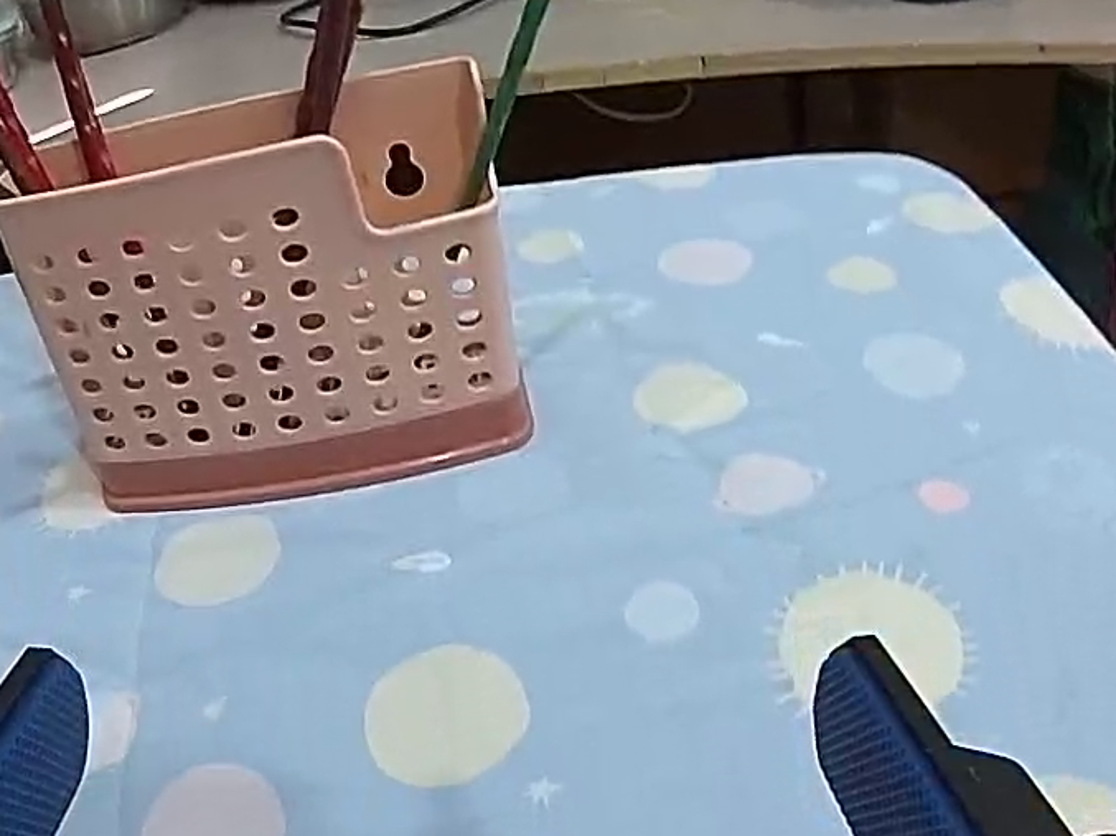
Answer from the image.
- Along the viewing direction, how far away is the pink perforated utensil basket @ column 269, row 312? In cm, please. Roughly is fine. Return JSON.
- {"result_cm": 37}
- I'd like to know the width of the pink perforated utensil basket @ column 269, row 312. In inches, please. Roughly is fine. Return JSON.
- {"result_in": 7}
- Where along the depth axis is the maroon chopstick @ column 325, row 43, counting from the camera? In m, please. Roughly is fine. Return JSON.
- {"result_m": 0.37}
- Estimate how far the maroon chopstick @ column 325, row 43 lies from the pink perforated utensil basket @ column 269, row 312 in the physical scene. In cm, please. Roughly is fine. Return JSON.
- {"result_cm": 10}
